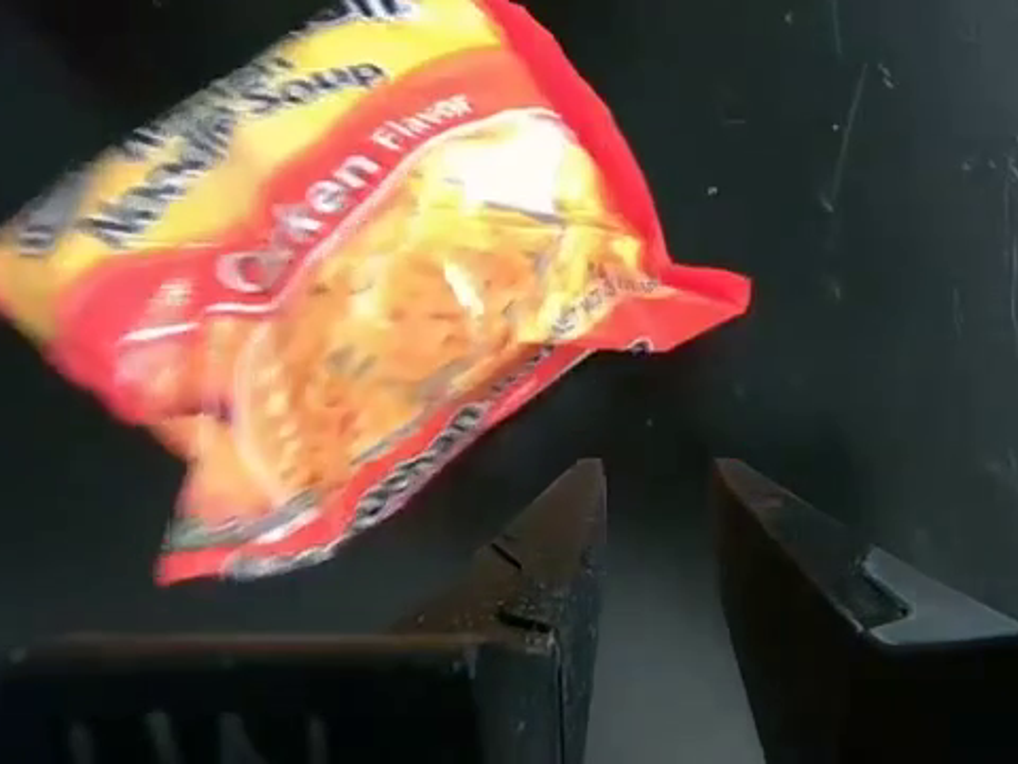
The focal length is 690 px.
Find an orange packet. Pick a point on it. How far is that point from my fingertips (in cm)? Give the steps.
Where the fingertips would meet: at (672, 494), depth ~ 10.9 cm
Orange packet: at (376, 276), depth ~ 13.2 cm
Forward = object depth - fingertip depth = 13.2 - 10.9 = 2.3 cm
Right of the fingertips ~ -5.4 cm
Down from the fingertips ~ -3.7 cm
Total distance = sqrt(forward**2 + right**2 + down**2) = sqrt(2.3**2 + (-5.4)**2 + (-3.7)**2) = 6.9 cm
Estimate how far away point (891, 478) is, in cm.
16.9
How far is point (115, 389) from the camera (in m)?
0.131
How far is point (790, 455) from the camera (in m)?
0.170
